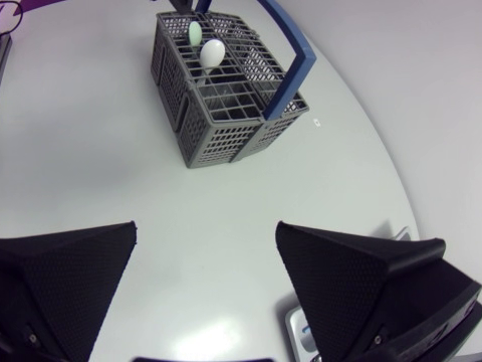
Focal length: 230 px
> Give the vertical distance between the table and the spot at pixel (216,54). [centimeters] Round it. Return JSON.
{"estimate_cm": 14}
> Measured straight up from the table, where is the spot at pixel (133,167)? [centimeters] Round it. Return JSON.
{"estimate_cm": 0}
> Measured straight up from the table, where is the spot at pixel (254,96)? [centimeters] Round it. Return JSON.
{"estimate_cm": 12}
